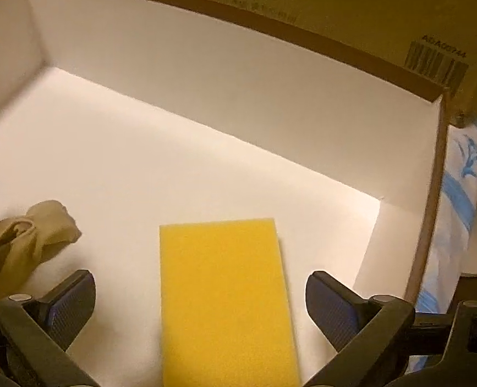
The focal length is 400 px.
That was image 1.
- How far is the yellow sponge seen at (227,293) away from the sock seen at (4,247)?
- About 5.8 inches
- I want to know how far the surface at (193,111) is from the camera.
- About 12.7 inches
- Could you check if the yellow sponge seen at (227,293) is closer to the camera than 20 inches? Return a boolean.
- True
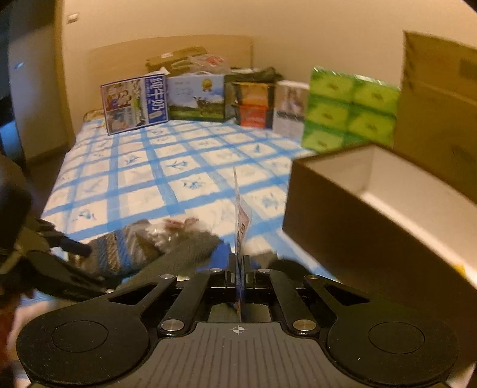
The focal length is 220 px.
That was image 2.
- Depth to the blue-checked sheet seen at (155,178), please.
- About 18.8 inches
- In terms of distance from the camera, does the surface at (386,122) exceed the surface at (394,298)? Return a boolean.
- True
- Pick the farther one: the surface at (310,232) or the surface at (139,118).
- The surface at (139,118)
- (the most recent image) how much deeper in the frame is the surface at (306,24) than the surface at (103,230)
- About 31.3 inches
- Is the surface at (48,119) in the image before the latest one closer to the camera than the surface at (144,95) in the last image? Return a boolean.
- True
